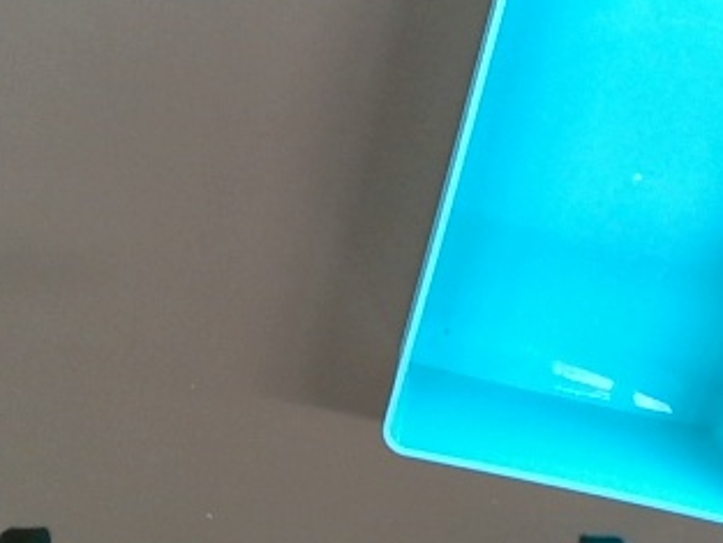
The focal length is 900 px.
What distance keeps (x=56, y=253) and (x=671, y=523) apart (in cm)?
44.8

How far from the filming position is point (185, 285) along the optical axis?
573 millimetres

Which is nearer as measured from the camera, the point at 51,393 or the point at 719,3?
the point at 719,3

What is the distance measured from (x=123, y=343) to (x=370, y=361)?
0.161 m

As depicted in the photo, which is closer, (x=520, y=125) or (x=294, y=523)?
(x=520, y=125)

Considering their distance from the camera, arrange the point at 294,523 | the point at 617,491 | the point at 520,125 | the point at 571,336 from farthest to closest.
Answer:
the point at 294,523 → the point at 571,336 → the point at 520,125 → the point at 617,491

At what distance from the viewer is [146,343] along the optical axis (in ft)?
1.924

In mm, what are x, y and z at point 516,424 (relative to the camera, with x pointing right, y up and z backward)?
(93, -91, -541)

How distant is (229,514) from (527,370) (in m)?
0.227

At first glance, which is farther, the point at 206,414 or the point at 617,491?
the point at 206,414

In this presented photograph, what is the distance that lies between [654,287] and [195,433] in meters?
0.315

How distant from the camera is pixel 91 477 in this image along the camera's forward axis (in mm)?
618

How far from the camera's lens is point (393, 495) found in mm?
615

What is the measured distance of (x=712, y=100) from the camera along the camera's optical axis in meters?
0.526

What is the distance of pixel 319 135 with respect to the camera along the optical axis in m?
0.541

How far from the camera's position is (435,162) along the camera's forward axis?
0.544 m

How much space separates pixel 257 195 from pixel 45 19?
0.162 meters

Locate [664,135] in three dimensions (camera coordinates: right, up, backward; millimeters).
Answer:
(183, 83, -533)

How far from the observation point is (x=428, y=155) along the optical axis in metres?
0.543

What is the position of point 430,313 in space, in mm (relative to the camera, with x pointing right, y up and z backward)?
(45, -26, -573)

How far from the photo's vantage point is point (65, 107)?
0.541 m

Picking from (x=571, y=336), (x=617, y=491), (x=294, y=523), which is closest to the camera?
(x=617, y=491)

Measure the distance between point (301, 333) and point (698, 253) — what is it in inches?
10.09
